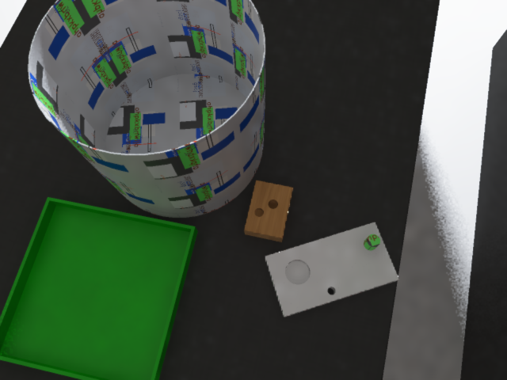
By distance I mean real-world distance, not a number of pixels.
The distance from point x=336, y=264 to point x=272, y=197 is 11.2 cm.
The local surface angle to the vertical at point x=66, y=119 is 1 deg.
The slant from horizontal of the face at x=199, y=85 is 0 deg.
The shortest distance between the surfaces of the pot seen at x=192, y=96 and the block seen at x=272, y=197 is 0.9 cm.
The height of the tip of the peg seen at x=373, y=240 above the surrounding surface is 1.8 cm.
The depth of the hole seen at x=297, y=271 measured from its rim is 0.9 cm.
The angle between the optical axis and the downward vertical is 20 deg.
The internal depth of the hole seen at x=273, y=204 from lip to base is 1.4 cm.
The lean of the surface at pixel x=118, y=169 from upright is 0 deg.
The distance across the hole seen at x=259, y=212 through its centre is 1.1 cm.
